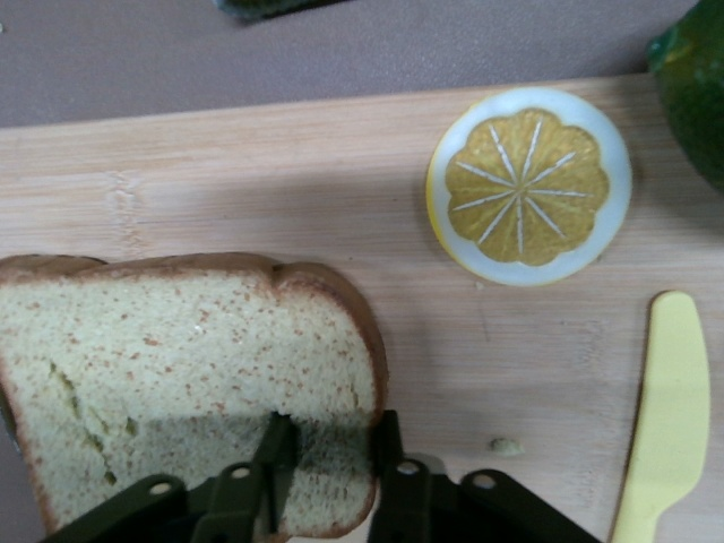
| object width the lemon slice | 58 millimetres |
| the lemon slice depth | 128 millimetres |
